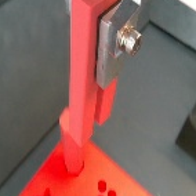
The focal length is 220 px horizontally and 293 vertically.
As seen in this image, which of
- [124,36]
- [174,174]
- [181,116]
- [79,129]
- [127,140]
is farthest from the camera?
[181,116]

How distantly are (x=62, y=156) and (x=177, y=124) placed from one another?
0.261 m

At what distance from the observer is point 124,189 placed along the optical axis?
1.175 ft

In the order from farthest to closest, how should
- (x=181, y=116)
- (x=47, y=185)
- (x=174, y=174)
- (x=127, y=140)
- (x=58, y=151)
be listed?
(x=181, y=116)
(x=127, y=140)
(x=174, y=174)
(x=58, y=151)
(x=47, y=185)

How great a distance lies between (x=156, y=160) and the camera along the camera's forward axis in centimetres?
44.3

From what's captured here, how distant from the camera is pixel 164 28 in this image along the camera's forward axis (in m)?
0.627

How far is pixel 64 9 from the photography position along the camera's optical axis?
478mm

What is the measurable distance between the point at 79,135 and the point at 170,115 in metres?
0.368

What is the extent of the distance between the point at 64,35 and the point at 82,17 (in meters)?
0.378

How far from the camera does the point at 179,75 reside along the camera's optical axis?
56.1 centimetres

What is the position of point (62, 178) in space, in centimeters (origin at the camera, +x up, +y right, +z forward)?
(-10.3, -6.0, 36.1)

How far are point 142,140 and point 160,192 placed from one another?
8.8 centimetres

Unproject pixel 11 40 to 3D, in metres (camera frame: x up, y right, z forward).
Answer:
(0.083, -0.167, 0.407)

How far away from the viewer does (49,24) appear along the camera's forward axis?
17.97 inches

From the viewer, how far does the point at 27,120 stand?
0.426 metres

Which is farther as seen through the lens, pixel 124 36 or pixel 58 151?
pixel 58 151

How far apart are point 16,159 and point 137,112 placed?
273mm

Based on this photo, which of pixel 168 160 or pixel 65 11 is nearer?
pixel 168 160

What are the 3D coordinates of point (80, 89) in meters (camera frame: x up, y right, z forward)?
(0.004, -0.012, 0.147)

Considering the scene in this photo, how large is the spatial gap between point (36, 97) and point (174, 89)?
327 mm

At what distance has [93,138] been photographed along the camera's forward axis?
45.9cm

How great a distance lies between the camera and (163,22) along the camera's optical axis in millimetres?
629

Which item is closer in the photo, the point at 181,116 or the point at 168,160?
the point at 168,160
